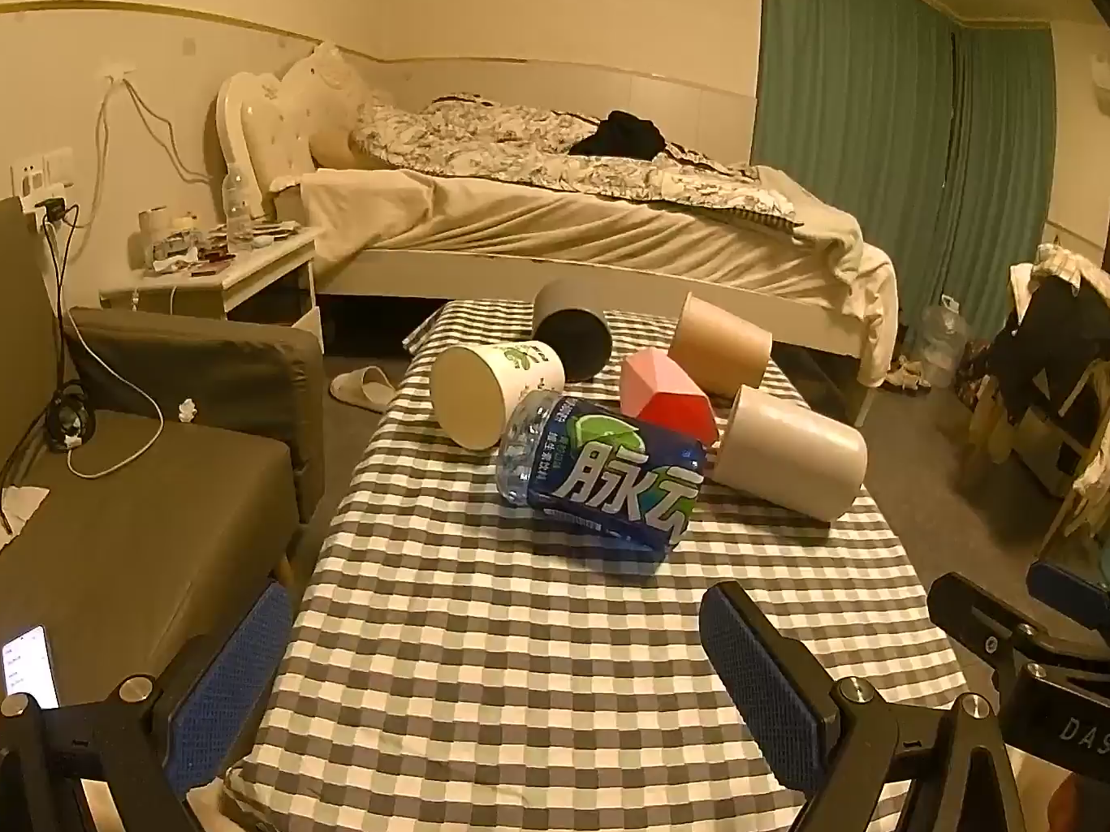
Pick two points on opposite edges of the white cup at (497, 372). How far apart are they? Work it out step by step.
Physical size ≈ 9.1 cm
Endpoints: (439, 423), (536, 340)
Size in pixels = √((536 − 439)² + (423 − 340)²) = 128 px
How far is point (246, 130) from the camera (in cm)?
110.8
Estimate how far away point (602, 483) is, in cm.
25.2
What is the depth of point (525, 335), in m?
0.51
